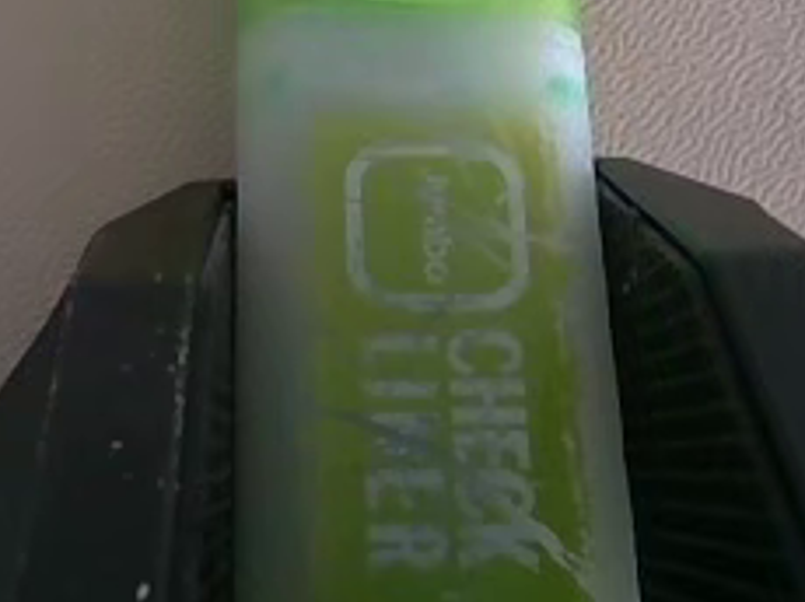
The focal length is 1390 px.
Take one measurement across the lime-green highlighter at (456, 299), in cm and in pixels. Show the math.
Real size ≈ 2.2 cm
Endpoints: (239, 299), (603, 299)
Apparent size = 603 − 239 = 364 px
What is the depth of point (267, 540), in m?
0.077
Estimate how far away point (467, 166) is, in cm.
8.5
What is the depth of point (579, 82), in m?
0.091
